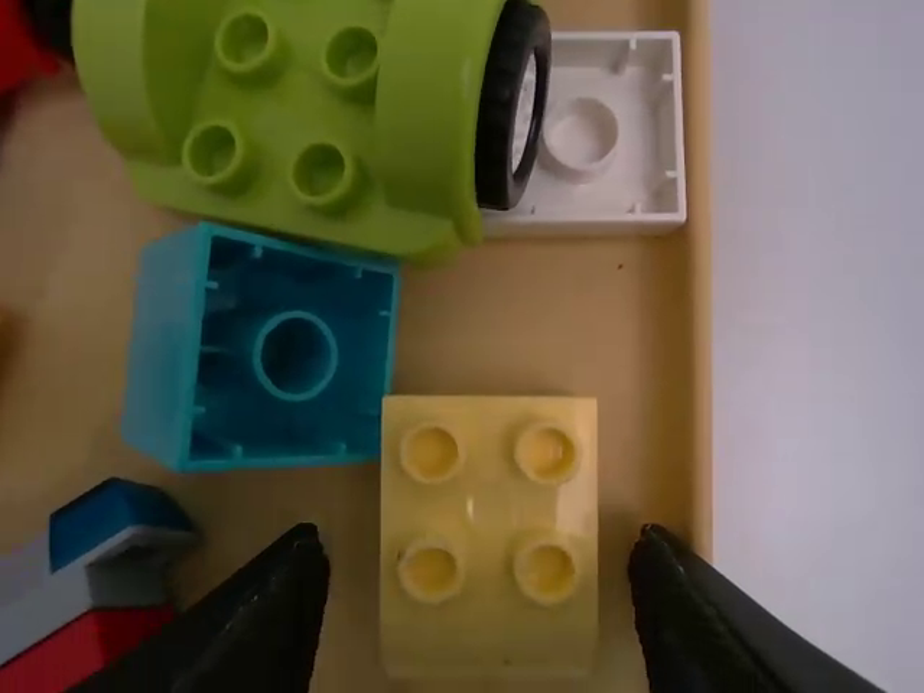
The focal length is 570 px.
Which way should you move, and how far in each direction, so you point directly at the white brick at [635, 130]?
2.7 centimetres to the right; 6.5 centimetres up

Which way should you move, and how far in each direction, so you point directly at the teal brick at [295, 355]?
2.8 centimetres to the left; 3.4 centimetres up

Give the along-axis distance from the fingertip plane to the teal brick at [295, 355].
about 0.8 centimetres

What distance along the pointing axis separates the jaws from the white brick at [635, 130]?
about 3.2 centimetres

